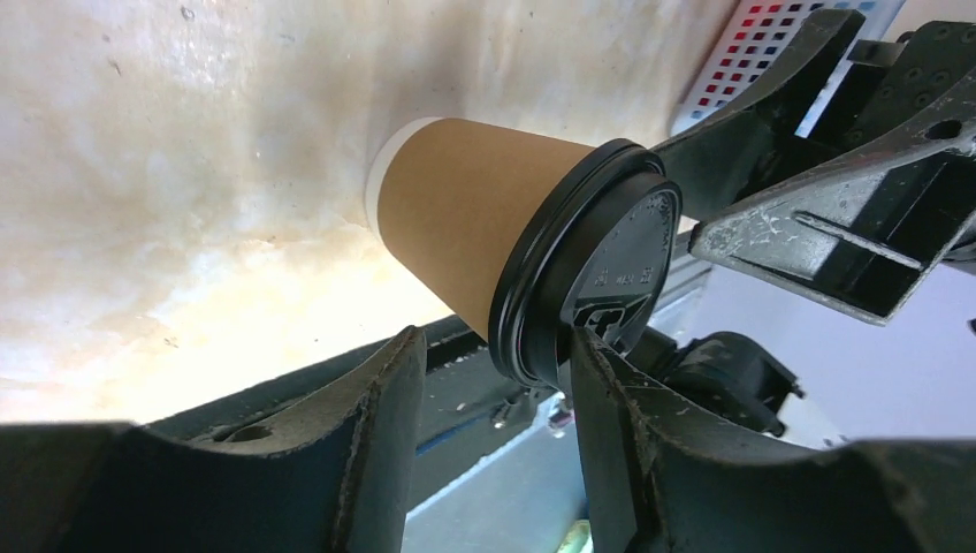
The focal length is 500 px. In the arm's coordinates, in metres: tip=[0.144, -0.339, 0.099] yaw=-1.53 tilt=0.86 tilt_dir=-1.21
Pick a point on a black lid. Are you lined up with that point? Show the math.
Black lid: pixel (584, 273)
Going straight down, the gripper lands at: (466, 322)
Offset right in the picture ≈ 0.016 m
Offset up in the picture ≈ 0.025 m
Picture right, in the arm's axes = (cos(yaw), sin(yaw)) = (cos(-1.53), sin(-1.53)) = (0.041, -0.999)
Picture up, in the arm's axes = (-sin(yaw), cos(yaw)) = (0.999, 0.041)
Move = offset right * picture right + offset up * picture up = 0.016 * (0.041, -0.999) + 0.025 * (0.999, 0.041) = (0.026, -0.015) m
Target = tip + move = (0.144, -0.339) + (0.026, -0.015) = (0.170, -0.354) m
Length of the move = sqrt(0.026^2 + (-0.015)^2) = 0.030 m
Lined up (within 0.02 m)? 0.030 >= 0.02, so no
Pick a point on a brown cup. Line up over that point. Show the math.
Brown cup: pixel (465, 175)
Going straight down, the gripper lands at: (466, 322)
Offset right in the picture ≈ 0.023 m
Offset up in the picture ≈ 0.035 m
Picture right, in the arm's axes = (cos(yaw), sin(yaw)) = (cos(-1.53), sin(-1.53)) = (0.041, -0.999)
Picture up, in the arm's axes = (-sin(yaw), cos(yaw)) = (0.999, 0.041)
Move = offset right * picture right + offset up * picture up = 0.023 * (0.041, -0.999) + 0.035 * (0.999, 0.041) = (0.036, -0.022) m
Target = tip + move = (0.144, -0.339) + (0.036, -0.022) = (0.180, -0.361) m
Length of the move = sqrt(0.036^2 + (-0.022)^2) = 0.042 m
Lined up before moving (within 0.02 m)? 0.042 >= 0.02, so no
